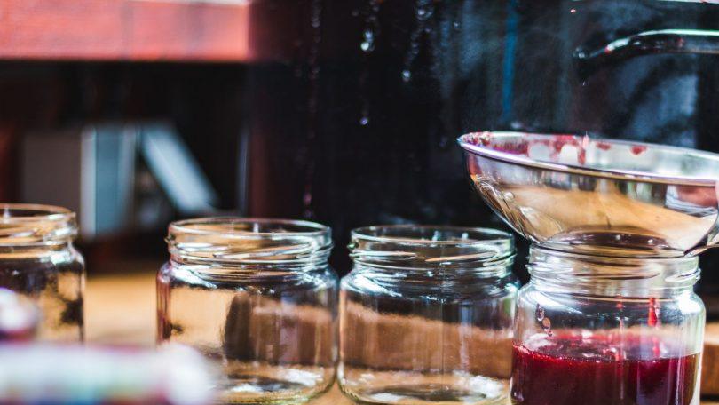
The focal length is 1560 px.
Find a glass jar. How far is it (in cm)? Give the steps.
Position in the image: (607, 345)
Edges: (515, 348), (702, 343)
Size in pixels = √((702 − 515)² + (348 − 343)²) = 187 px
Physical size ≈ 8.6 cm
Distance = focal length × physical size ÷ size in pixels = 1560 × 8.6 ÷ 187 = 71.7 cm
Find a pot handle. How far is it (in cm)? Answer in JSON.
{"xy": [706, 42], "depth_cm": 78.7}
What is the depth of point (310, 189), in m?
0.850
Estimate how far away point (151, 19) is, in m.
1.038
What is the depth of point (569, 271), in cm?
71.7
